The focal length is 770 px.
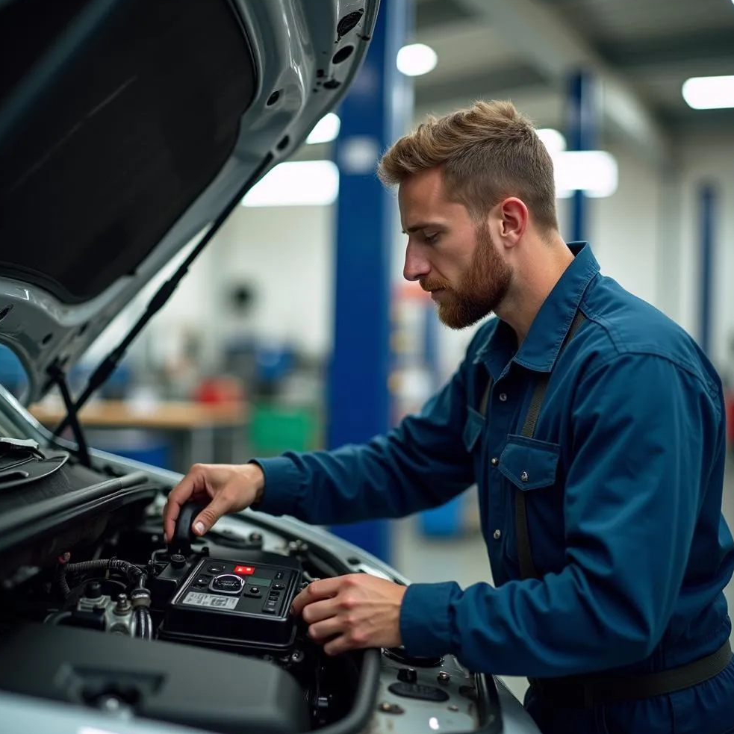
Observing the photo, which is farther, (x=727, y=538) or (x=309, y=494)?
(x=309, y=494)

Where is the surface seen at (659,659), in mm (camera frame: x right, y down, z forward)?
(444, 444, 1168)

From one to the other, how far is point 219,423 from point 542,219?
17.0 ft

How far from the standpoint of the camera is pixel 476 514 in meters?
5.86

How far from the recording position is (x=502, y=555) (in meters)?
1.28

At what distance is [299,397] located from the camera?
9943 mm

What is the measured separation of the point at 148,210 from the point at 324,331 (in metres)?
11.3

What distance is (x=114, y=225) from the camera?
4.77 ft

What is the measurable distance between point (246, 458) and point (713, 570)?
642 cm

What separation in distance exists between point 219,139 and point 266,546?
2.66 ft

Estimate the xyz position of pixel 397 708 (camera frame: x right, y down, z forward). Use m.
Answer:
(0.04, 0.43, 0.98)

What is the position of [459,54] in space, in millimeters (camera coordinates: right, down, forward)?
(906, -3063, 7492)

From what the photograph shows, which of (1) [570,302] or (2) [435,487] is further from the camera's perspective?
(2) [435,487]

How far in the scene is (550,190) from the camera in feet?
4.33

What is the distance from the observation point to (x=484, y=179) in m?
1.25

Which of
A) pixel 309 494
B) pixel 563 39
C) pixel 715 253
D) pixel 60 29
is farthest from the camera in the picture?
pixel 715 253

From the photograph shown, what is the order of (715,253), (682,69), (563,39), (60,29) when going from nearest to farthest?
(60,29) → (563,39) → (682,69) → (715,253)

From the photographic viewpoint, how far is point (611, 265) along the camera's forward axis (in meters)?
11.2

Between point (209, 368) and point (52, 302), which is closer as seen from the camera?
point (52, 302)

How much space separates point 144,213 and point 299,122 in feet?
1.19

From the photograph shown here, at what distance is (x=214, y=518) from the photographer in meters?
1.40

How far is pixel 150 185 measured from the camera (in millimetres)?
1401

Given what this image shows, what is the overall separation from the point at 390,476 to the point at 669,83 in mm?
8642
